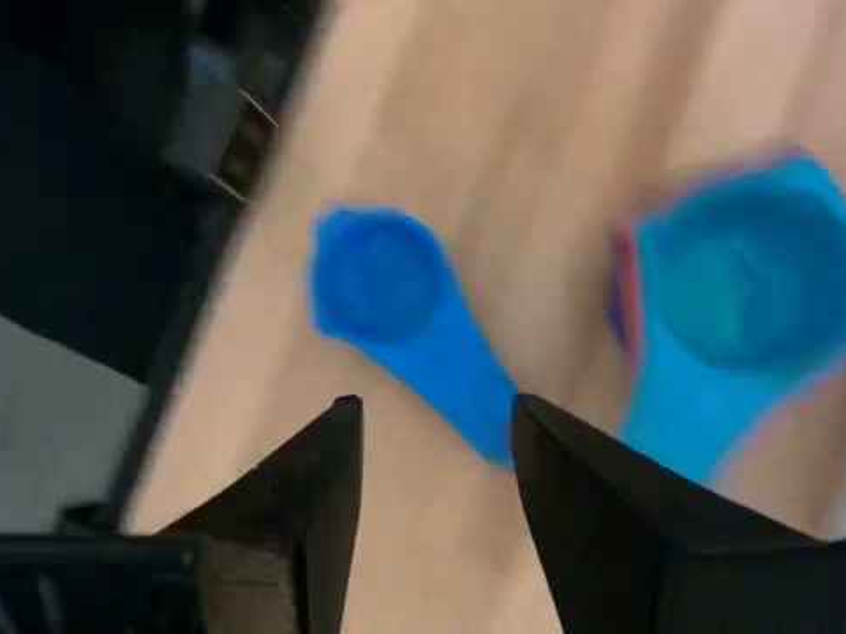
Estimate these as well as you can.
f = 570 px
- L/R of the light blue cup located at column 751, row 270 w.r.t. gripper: Right
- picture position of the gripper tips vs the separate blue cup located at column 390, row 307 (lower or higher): Lower
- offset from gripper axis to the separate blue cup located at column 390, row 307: 6 millimeters left / 34 millimeters down
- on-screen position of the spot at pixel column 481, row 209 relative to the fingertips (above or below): Above
